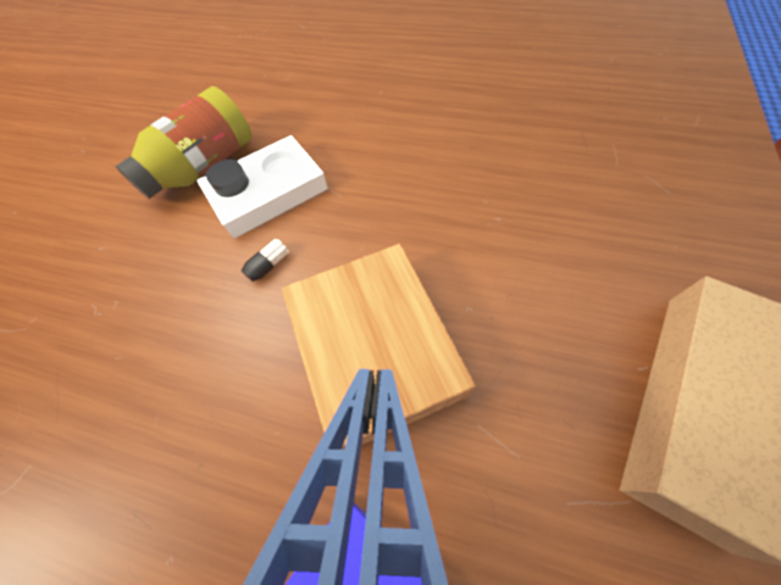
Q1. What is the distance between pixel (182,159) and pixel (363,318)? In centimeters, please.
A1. 19.8

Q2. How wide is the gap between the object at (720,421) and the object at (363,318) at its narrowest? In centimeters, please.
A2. 8.4

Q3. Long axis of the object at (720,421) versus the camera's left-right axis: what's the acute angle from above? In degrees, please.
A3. 59

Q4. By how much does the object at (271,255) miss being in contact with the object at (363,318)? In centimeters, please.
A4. 3.3

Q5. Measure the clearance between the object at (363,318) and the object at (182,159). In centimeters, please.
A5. 14.4

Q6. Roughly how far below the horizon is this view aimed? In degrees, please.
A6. 62

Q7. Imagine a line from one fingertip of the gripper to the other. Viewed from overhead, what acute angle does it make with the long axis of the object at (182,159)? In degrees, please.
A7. 54

